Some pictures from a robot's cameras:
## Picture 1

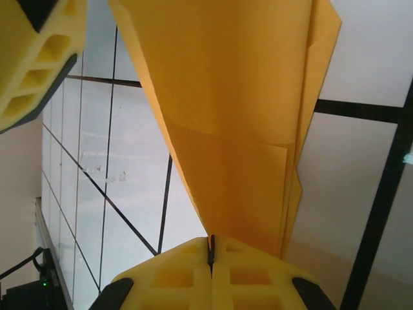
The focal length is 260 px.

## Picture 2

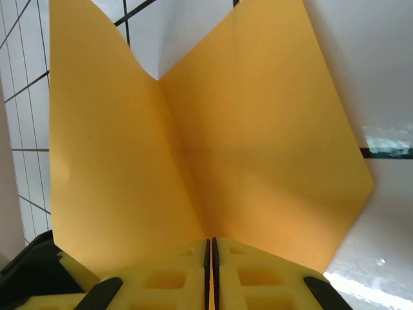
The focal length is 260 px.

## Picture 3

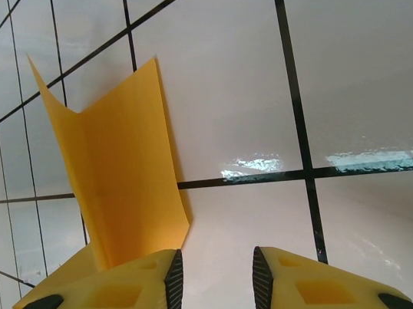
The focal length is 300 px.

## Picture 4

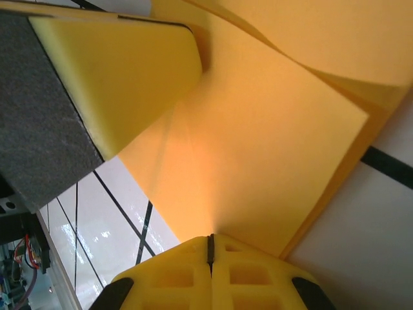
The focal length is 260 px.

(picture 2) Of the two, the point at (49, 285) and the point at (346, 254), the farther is the point at (49, 285).
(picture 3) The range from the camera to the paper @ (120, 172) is 8.2 inches.
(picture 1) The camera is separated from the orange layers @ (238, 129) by 3.5 inches.
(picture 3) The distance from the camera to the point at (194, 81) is 6.1 inches.
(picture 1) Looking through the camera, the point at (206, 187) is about 3.7 inches away.
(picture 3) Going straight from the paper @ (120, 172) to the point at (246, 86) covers 4.5 inches.
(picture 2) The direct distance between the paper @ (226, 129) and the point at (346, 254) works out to 3.1 inches.
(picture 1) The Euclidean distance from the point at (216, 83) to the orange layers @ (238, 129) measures 0.7 inches.
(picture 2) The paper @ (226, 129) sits 5.4 inches from the camera.
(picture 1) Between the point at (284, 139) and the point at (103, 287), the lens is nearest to the point at (284, 139).
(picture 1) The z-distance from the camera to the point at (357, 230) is 2.7 inches.
